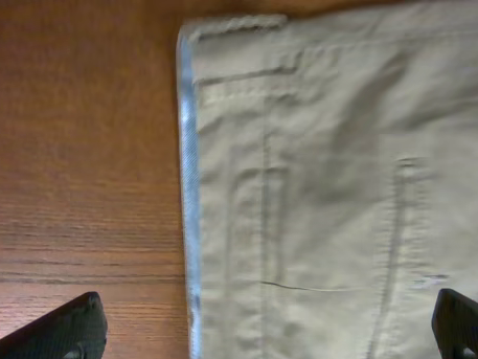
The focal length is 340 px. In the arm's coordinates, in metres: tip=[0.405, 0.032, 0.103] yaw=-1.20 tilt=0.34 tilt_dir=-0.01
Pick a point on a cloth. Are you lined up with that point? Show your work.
Cloth: pixel (394, 129)
Where the gripper would land: (245, 217)
Error right in the picture ≈ 0.095 m
Error up in the picture ≈ 0.054 m
Picture right, in the arm's axes = (cos(yaw), sin(yaw)) = (cos(-1.20), sin(-1.20)) = (0.362, -0.932)
Picture up, in the arm's axes = (-sin(yaw), cos(yaw)) = (0.932, 0.362)
Move = error right × picture right + error up × picture up = 0.095 × (0.362, -0.932) + 0.054 × (0.932, 0.362) = (0.085, -0.069) m
New position = tip + move = (0.405, 0.032) + (0.085, -0.069) = (0.490, -0.037) m
Distance to move = √(0.085² + (-0.069)²) = 0.109 m
Lined up (within 0.02 m)? 0.109 ≥ 0.02, so no
